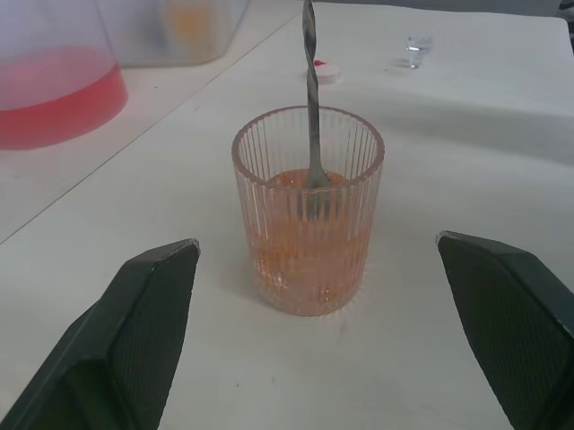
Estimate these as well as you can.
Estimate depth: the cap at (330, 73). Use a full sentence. The cap at (330, 73) lies at roughly 16.0 inches from the camera.
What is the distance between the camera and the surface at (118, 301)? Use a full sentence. The surface at (118, 301) lies at roughly 2.5 inches from the camera.
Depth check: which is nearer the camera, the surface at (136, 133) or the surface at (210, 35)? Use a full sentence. In this photo, of the surface at (136, 133) and the surface at (210, 35), the one closer to the camera is the surface at (136, 133).
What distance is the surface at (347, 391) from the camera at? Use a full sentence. In this image, the depth of the surface at (347, 391) is roughly 6.7 inches.
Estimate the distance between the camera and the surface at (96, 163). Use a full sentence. Judging by eye, the surface at (96, 163) is 13.0 inches from the camera.
